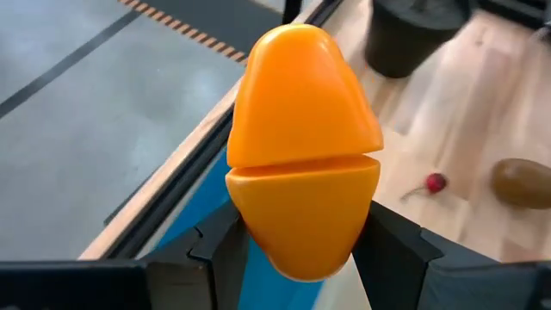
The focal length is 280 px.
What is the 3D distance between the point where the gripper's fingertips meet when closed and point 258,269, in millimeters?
153

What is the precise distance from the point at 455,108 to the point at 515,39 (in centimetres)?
21.6

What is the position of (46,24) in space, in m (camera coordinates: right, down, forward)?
(-1.365, -0.785, 1.631)

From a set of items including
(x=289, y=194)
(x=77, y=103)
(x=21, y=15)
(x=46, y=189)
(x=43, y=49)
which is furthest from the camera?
(x=21, y=15)

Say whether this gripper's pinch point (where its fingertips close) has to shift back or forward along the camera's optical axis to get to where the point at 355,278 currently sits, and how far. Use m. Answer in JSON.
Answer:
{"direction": "forward", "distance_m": 0.166}

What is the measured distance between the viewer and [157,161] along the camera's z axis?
126.2 cm

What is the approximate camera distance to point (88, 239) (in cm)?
109.4

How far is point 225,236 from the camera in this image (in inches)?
2.73

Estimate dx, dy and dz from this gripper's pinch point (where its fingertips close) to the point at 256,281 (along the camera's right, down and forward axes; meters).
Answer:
(-0.028, 0.086, 0.127)

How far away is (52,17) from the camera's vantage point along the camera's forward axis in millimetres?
1659

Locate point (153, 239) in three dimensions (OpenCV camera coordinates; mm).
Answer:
(-124, 83, 278)

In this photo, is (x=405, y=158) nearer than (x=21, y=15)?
Yes

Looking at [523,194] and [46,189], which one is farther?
[46,189]

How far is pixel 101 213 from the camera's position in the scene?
1.143 metres

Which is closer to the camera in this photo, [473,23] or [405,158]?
[405,158]

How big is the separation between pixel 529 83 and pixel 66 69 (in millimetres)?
1888

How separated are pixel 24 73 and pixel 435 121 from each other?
1.929 m

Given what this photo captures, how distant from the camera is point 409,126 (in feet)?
1.198

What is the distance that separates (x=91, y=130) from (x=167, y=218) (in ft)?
4.284

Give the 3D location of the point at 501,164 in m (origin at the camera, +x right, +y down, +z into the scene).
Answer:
(0.256, 0.008, 0.315)

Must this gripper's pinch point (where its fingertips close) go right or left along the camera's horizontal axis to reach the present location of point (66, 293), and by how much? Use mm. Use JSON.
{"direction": "left", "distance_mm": 37}

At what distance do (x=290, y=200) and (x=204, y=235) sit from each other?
2.5 cm

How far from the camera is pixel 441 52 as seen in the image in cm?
43.5

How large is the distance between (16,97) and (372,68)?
5.763ft

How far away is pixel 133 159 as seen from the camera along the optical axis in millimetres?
1261

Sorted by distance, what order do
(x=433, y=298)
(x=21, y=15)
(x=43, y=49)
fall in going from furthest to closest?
(x=21, y=15) > (x=43, y=49) > (x=433, y=298)

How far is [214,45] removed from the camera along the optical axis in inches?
63.08
